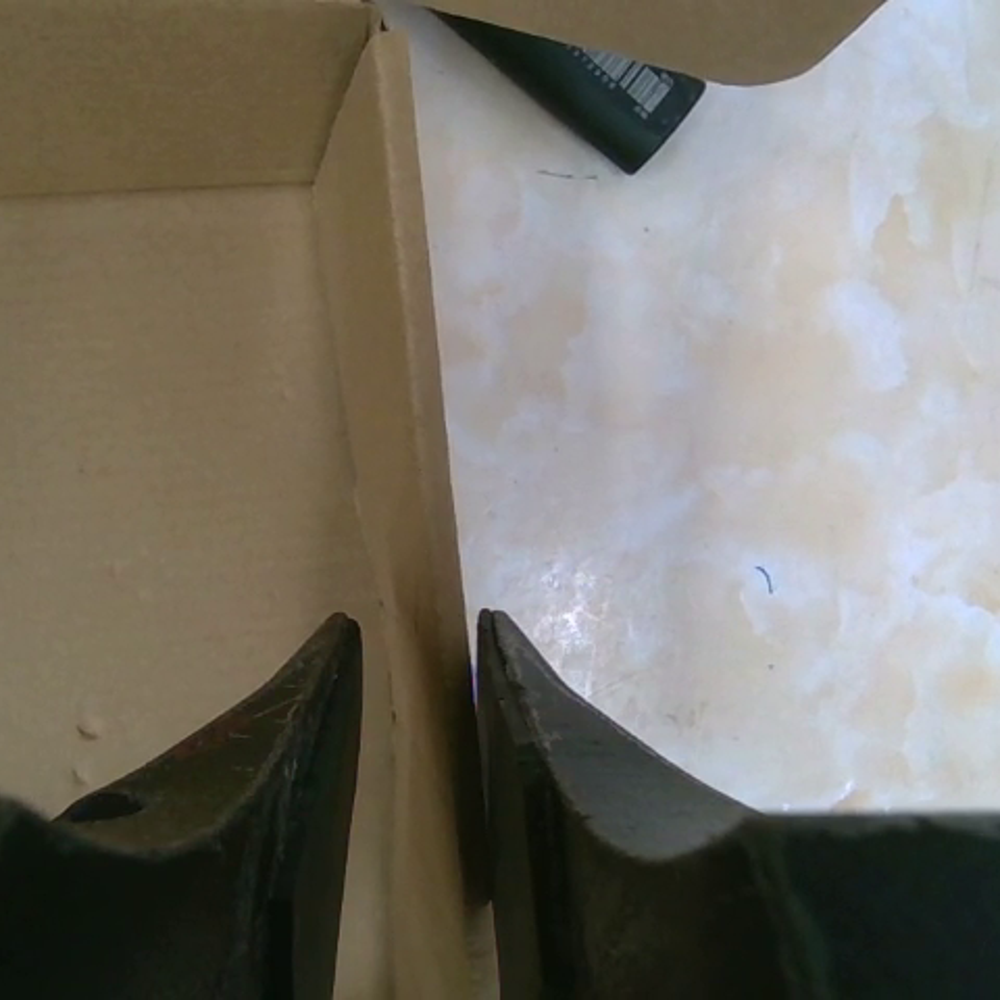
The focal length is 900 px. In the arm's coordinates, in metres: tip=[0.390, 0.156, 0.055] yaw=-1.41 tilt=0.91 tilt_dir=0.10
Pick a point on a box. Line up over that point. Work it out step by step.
Box: pixel (9, 438)
Spot straight below the gripper: (418, 630)
Gap right in the picture ≈ -0.078 m
Gap up in the picture ≈ 0.034 m
Picture right, in the arm's axes = (cos(yaw), sin(yaw)) = (cos(-1.41), sin(-1.41)) = (0.160, -0.987)
Picture up, in the arm's axes = (-sin(yaw), cos(yaw)) = (0.987, 0.160)
Move = gap right * picture right + gap up * picture up = -0.078 * (0.160, -0.987) + 0.034 * (0.987, 0.160) = (0.021, 0.082) m
Goal = tip + move = (0.390, 0.156) + (0.021, 0.082) = (0.411, 0.238) m
Length of the move = sqrt(0.021^2 + 0.082^2) = 0.085 m
Lined up already (within 0.02 m)? 0.085 >= 0.02, so no
